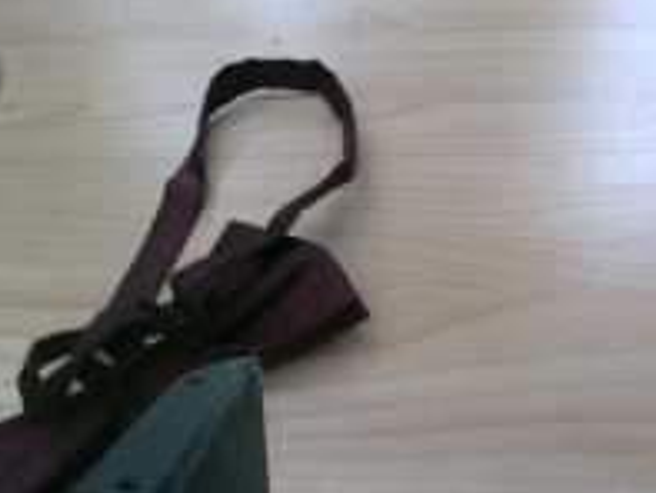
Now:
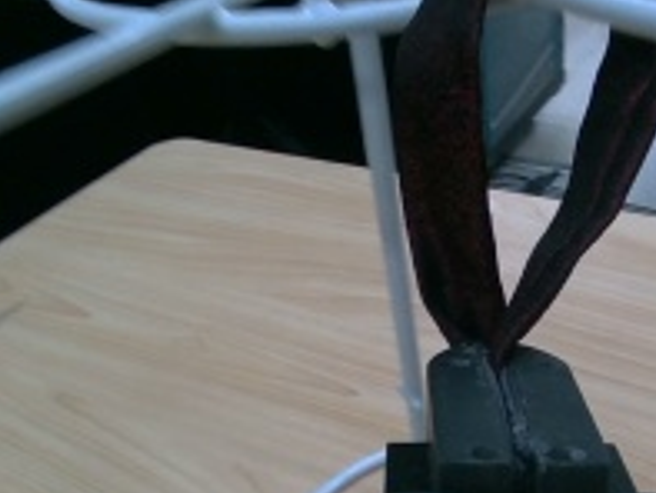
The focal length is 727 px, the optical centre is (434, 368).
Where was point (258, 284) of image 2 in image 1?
out of view
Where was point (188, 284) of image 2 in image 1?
out of view
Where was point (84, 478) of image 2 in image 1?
out of view
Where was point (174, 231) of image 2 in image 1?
out of view
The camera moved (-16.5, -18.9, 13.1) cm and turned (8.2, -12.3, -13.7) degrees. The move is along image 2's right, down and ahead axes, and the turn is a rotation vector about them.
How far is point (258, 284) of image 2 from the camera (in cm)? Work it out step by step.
In image 1: out of view, so can't triangulate
Depth by eye ≈ 40.4 cm
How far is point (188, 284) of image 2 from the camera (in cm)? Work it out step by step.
In image 1: out of view, so can't triangulate
Depth by eye ≈ 41.3 cm
